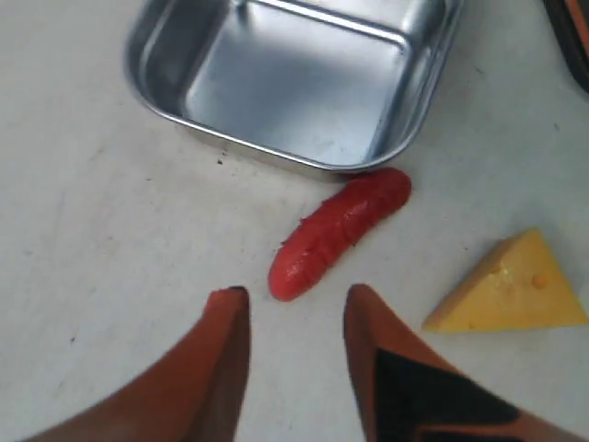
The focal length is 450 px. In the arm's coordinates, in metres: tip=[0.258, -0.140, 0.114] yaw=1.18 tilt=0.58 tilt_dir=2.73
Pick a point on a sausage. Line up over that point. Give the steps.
Sausage: at (375, 195)
Going straight down, the gripper lands at: (291, 312)
Error right in the picture ≈ 0.042 m
Error up in the picture ≈ 0.060 m
Picture right, in the arm's axes = (cos(yaw), sin(yaw)) = (cos(1.18), sin(1.18)) = (0.381, 0.925)
Picture up, in the arm's axes = (-sin(yaw), cos(yaw)) = (-0.925, 0.381)
Move = error right × picture right + error up × picture up = 0.042 × (0.381, 0.925) + 0.060 × (-0.925, 0.381) = (-0.039, 0.062) m
Target = tip + move = (0.258, -0.140) + (-0.039, 0.062) = (0.219, -0.078) m
Distance to move = √((-0.039)² + 0.062²) = 0.073 m
Lined up already (within 0.02 m)? 0.073 ≥ 0.02, so no
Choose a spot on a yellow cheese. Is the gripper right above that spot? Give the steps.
Yellow cheese: at (518, 289)
Going straight down, the gripper lands at: (291, 312)
Error right in the picture ≈ 0.104 m
Error up in the picture ≈ 0.012 m
Picture right, in the arm's axes = (cos(yaw), sin(yaw)) = (cos(1.18), sin(1.18)) = (0.381, 0.925)
Picture up, in the arm's axes = (-sin(yaw), cos(yaw)) = (-0.925, 0.381)
Move = error right × picture right + error up × picture up = 0.104 × (0.381, 0.925) + 0.012 × (-0.925, 0.381) = (0.029, 0.101) m
Target = tip + move = (0.258, -0.140) + (0.029, 0.101) = (0.287, -0.039) m
Distance to move = √(0.029² + 0.101²) = 0.105 m
Lined up (within 0.02 m)? 0.105 ≥ 0.02, so no
